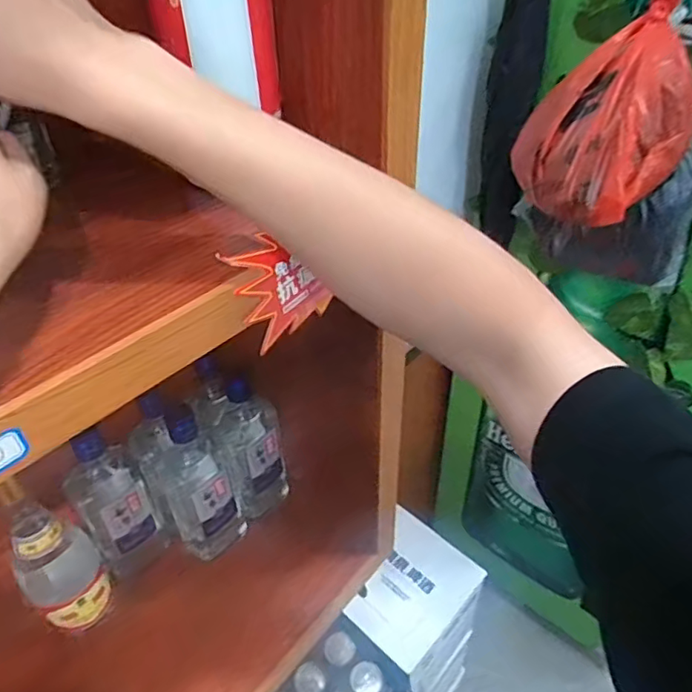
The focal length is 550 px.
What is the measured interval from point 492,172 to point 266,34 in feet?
2.105

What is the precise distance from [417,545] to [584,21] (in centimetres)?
91.1

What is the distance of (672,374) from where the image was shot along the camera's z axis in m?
0.890

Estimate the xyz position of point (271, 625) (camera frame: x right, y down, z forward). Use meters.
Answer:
(-0.091, 0.347, 0.706)

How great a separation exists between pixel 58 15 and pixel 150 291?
0.442 ft

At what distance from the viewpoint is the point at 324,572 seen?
29.03 inches

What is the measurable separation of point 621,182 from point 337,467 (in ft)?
1.591

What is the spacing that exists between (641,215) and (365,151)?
1.666 feet

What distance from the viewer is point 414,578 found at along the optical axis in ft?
3.389

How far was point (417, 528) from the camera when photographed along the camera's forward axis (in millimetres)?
1096

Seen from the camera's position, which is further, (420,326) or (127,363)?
(420,326)

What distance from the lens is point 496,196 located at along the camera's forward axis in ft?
3.054

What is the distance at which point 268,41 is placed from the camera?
35.2cm

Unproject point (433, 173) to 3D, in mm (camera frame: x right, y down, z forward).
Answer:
(169, -331, 1037)

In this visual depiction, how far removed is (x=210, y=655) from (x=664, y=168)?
0.777m

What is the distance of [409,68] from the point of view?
1.111 ft

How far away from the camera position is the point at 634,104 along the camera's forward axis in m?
0.609

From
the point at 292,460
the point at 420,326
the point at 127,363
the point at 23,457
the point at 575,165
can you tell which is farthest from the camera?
the point at 292,460

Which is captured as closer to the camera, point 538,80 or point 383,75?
point 383,75

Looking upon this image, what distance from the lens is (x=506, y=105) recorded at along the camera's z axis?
0.814 metres

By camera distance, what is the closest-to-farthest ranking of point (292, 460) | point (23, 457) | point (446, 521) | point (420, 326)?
point (23, 457) < point (420, 326) < point (292, 460) < point (446, 521)

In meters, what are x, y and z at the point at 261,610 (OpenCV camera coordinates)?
(-0.105, 0.331, 0.711)

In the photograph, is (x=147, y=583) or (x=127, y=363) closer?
(x=127, y=363)
